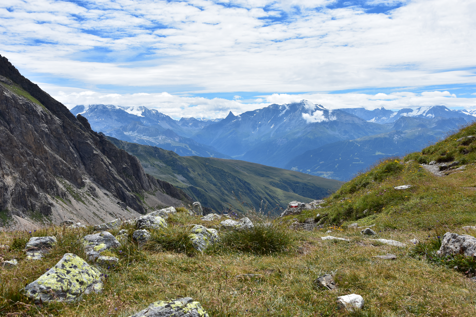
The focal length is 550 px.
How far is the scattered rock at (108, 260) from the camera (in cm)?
616.0
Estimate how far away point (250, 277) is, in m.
5.511
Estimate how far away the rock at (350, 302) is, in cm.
530.0
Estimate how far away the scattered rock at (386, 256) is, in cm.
640.3
